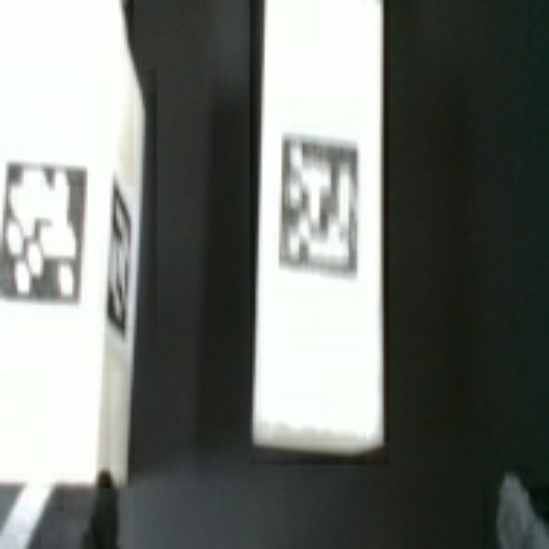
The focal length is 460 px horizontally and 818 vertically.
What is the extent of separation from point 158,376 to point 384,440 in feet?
0.221

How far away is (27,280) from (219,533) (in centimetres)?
6.2

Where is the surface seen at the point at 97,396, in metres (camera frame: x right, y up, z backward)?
(-0.040, -0.015, -0.103)

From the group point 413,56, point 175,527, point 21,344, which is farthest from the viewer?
point 413,56

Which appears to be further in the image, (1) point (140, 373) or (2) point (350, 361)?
(1) point (140, 373)

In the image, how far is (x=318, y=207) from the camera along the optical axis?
0.112 m

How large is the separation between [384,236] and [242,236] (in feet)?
0.146

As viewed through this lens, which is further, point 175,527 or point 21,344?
point 175,527

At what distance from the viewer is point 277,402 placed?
10.6 cm

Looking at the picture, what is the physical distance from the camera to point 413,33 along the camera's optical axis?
154mm

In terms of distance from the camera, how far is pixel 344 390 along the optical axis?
0.106 metres

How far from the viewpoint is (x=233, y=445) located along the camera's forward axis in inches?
5.23

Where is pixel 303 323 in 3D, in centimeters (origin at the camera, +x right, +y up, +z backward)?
(0.7, -0.7, -10.8)

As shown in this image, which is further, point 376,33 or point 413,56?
point 413,56

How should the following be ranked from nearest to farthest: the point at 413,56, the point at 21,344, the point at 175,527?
the point at 21,344, the point at 175,527, the point at 413,56

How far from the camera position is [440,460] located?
136mm

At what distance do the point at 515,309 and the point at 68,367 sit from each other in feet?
0.420

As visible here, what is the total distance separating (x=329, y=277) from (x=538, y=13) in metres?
0.105

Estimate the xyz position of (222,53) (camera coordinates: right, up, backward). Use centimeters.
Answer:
(-1.7, 4.0, -14.8)

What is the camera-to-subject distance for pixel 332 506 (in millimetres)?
133

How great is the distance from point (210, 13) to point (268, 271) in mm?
65

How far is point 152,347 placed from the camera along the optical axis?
0.441 ft

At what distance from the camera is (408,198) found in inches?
5.75
